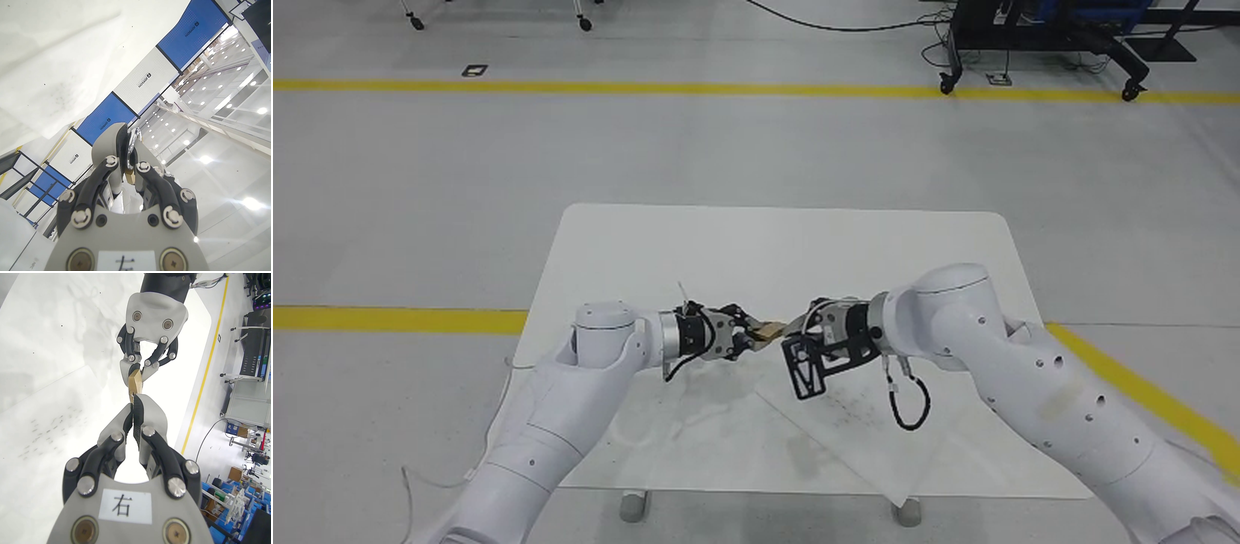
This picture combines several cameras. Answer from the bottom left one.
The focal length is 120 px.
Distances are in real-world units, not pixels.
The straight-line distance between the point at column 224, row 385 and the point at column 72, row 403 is 128.7 in.
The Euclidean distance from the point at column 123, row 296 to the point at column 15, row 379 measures 12.0 in.
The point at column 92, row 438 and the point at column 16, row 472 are 6.5 in apart.
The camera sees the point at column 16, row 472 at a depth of 8.3 in.
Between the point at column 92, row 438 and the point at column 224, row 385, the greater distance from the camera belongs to the point at column 224, row 385.
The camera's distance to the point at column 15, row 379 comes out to 7.5 in.
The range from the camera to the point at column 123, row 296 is 10.8 in.
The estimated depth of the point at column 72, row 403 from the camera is 10.1 in.
